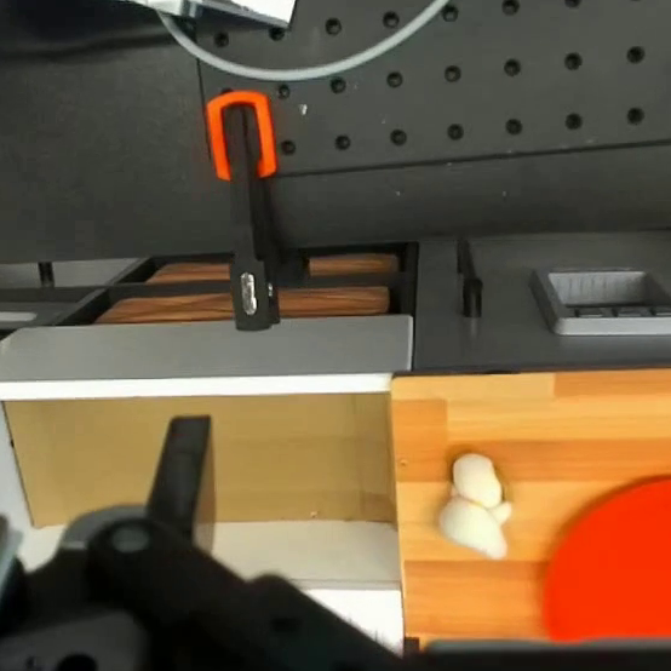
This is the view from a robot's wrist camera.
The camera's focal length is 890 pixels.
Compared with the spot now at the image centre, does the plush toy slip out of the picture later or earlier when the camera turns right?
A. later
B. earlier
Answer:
A
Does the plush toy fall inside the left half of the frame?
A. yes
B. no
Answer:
B
